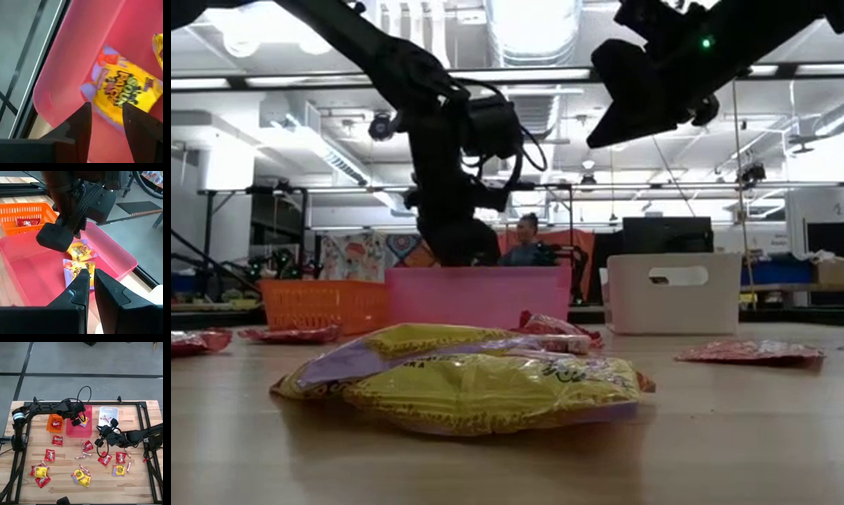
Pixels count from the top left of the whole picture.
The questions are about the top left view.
**Question:** Side offset from my fingertips to the yellow packet located at (x=126, y=89) in metres?
**Answer:** Right 0.023 m.

**Question:** Is the yellow packet located at (x=126, y=89) still farther away than 0.09 m along the line the tool tip is pointing?
**Answer:** Nope.

